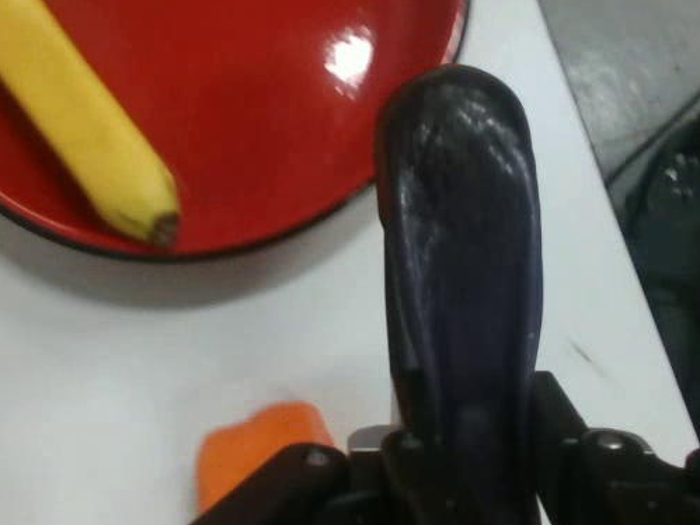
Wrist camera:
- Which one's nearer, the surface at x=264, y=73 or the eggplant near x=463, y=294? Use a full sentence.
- Of the two, the surface at x=264, y=73 and the eggplant near x=463, y=294, the one nearest the camera is the eggplant near x=463, y=294.
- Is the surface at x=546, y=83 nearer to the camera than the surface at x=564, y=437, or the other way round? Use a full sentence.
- For the surface at x=564, y=437 versus the surface at x=546, y=83, closer to the camera is the surface at x=564, y=437.
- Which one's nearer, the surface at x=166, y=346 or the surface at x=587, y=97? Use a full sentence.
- Weighing the surface at x=166, y=346 against the surface at x=587, y=97 for camera distance, the nearer is the surface at x=166, y=346.
